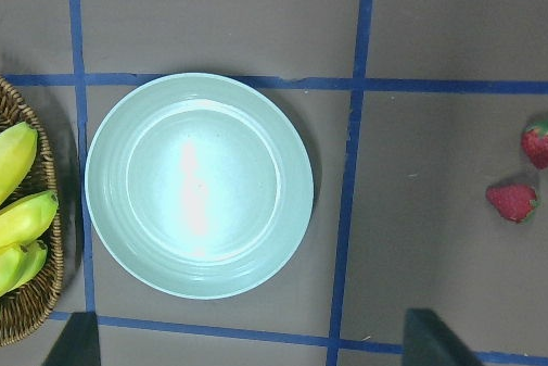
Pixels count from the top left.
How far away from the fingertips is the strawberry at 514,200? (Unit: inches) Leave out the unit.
12.7

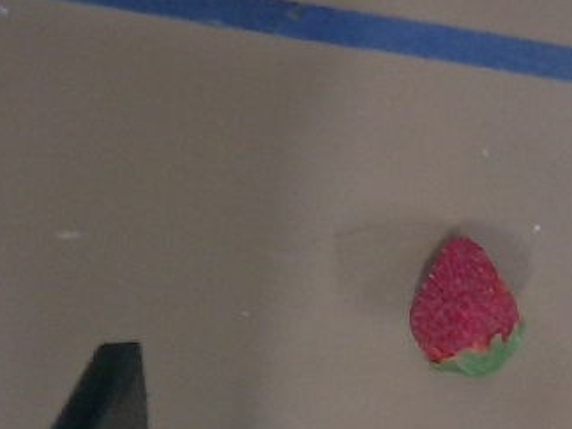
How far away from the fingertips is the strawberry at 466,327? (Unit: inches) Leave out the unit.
3.1

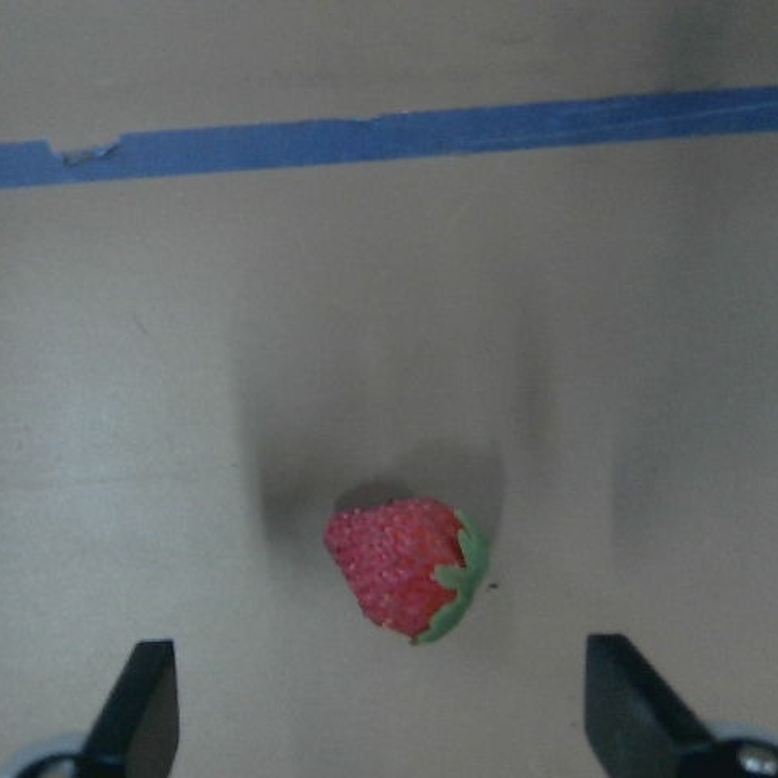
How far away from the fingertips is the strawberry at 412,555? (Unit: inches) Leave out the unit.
0.9

